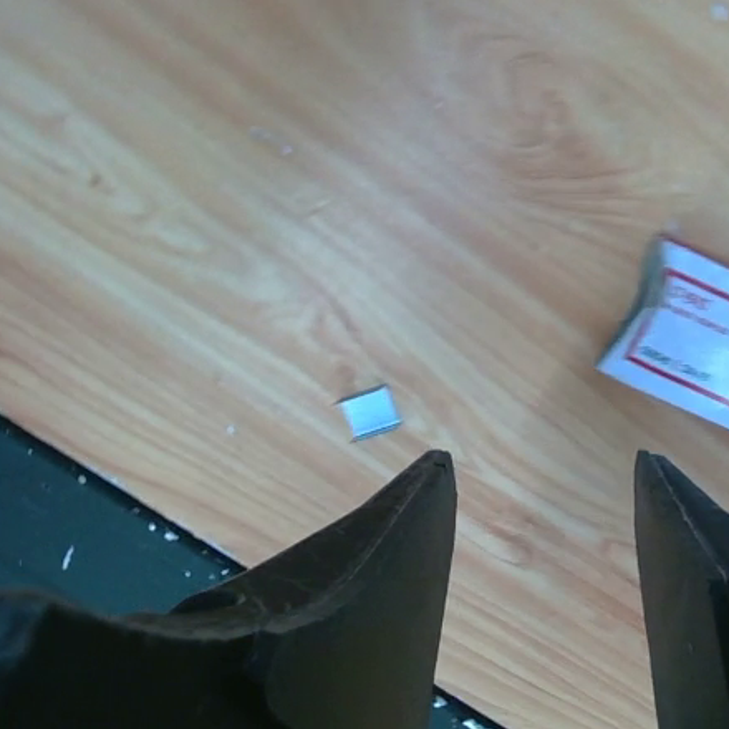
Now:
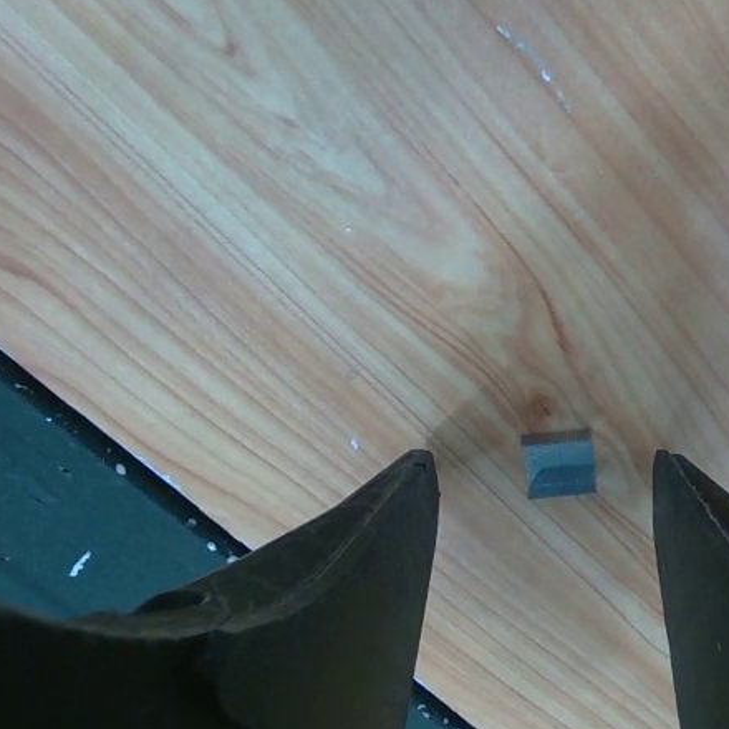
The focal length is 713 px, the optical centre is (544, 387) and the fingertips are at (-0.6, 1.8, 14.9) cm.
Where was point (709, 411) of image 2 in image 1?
[465, 354]
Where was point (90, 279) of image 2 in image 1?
[40, 348]
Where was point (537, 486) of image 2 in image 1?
[358, 433]
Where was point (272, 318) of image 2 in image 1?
[157, 350]
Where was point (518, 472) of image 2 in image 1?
[343, 425]
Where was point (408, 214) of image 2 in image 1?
[225, 259]
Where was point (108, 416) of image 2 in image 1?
[68, 442]
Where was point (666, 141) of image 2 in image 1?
[376, 174]
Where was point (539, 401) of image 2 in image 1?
[344, 371]
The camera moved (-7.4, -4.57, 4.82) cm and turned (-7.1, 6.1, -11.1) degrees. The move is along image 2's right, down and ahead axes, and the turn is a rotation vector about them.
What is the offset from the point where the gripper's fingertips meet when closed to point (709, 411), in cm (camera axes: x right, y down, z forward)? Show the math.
In image 1: (465, 354)
Lens distortion: small
Without the rotation = (465, 354) rotated by (7.1, -6.1, 11.1) degrees = (402, 241)
Parallax in x = 402 - 709 = -307 px
Pixels from centre = 402 - 544 = -142 px
Depth = (focal length * move right - pixels from centre * move ahead) / parallax = (713 * (-7.4) - (-142) * 4.82) / (-307) = (-5276.2 - (-684.44)) / (-307) = -4591.76 / (-307) = 15.0 cm
Right of the camera = (x - centre x) * depth / focal length = (709 - 544) * 15.0 / 713 = 3.5 cm
Down from the camera = (y - centre y) * depth / focal length = (411 - 387) * 15.0 / 713 = 0.5 cm
From the fingertips = (right, down, depth) - fingertips = (3.5, 0.5, 15.0) - (-0.6, 1.8, 14.9) = (4.1, -1.3, 0.1) cm
Between the fingers? maybe
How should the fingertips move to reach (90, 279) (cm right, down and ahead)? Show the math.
In image 1: (40, 348)
Lens distortion: small
Without the rotation = (40, 348) rotated by (7.1, -6.1, 11.1) degrees = (-69, 135)
Parallax in x = -69 - 90 = -159 px
Pixels from centre = -69 - 544 = -613 px
Depth = (focal length * move right - pixels from centre * move ahead) / parallax = (713 * (-7.4) - (-613) * 4.82) / (-159) = (-5276.2 - (-2954.66)) / (-159) = -2321.54 / (-159) = 14.6 cm
Right of the camera: about -9.4 cm
Down from the camera: about -2.3 cm
From the fingertips = (right, down, depth) - fingertips = (-9.4, -2.3, 14.6) - (-0.6, 1.8, 14.9) = (-8.8, -4.1, -0.3) cm
Between the fingers? no
